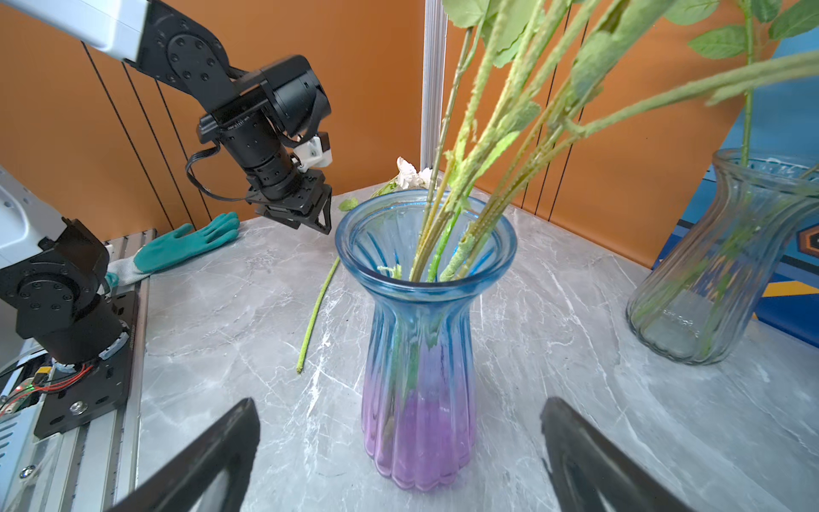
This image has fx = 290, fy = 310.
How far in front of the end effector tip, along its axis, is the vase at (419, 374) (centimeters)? 6.8 centimeters
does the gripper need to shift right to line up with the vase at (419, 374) Yes
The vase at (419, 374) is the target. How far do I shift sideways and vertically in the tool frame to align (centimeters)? 1.1 centimeters right / 6.0 centimeters down
